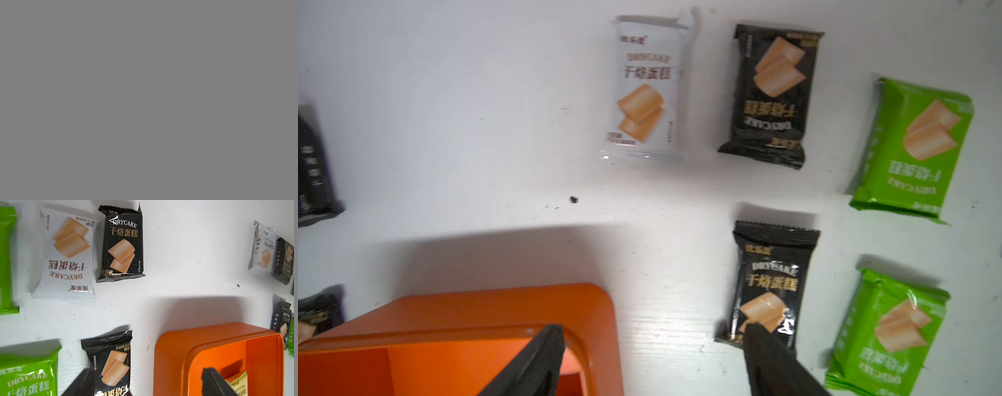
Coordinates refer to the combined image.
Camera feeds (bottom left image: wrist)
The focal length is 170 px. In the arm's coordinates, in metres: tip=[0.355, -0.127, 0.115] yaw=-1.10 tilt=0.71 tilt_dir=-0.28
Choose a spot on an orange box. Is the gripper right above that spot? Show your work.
Orange box: at (173, 353)
Going straight down, the gripper lands at: (101, 330)
Gap right in the picture: about 0.066 m
Gap up in the picture: about -0.023 m
Picture right, in the arm's axes = (cos(yaw), sin(yaw)) = (cos(-1.10), sin(-1.10)) = (0.454, -0.891)
Picture up, in the arm's axes = (-sin(yaw), cos(yaw)) = (0.891, 0.454)
Move = gap right * picture right + gap up * picture up = 0.066 * (0.454, -0.891) + (-0.023) * (0.891, 0.454) = (0.009, -0.069) m
Target = tip + move = (0.355, -0.127) + (0.009, -0.069) = (0.364, -0.196) m
Length of the move = sqrt(0.009^2 + (-0.069)^2) = 0.070 m
Lined up (within 0.02 m)? 0.070 >= 0.02, so no
